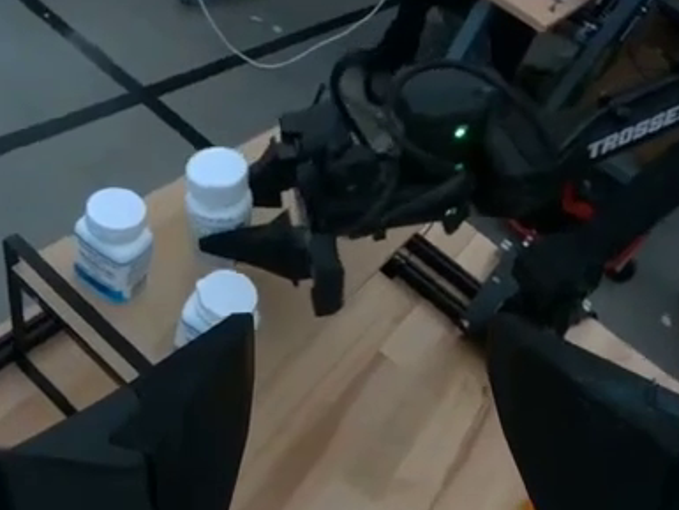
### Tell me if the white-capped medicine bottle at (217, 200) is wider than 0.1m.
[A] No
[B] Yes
[A] No

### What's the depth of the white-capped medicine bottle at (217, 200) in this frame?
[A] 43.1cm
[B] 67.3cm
[A] 43.1cm

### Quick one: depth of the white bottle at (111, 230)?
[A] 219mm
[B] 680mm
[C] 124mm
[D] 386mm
[D] 386mm

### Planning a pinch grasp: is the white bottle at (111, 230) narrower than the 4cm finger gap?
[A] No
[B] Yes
[A] No

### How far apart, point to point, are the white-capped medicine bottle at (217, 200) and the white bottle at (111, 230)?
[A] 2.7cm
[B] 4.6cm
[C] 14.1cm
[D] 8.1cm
[D] 8.1cm

